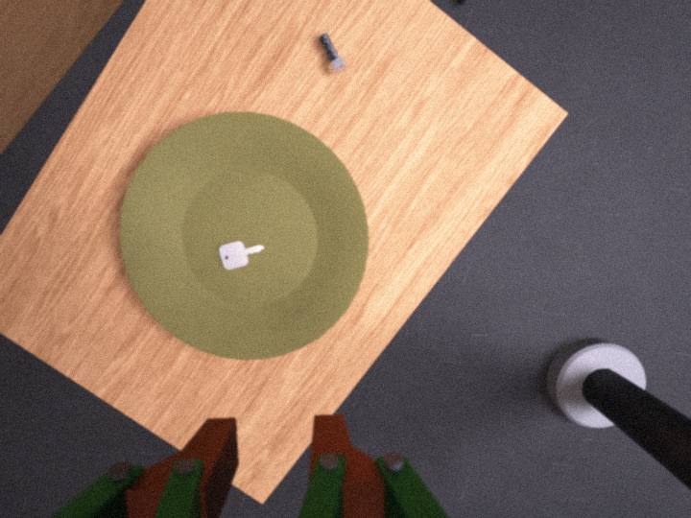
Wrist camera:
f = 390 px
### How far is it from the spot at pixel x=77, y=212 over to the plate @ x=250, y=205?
173 mm.

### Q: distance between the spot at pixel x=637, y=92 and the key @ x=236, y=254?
416 mm.

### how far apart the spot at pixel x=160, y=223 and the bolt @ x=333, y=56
226 mm.

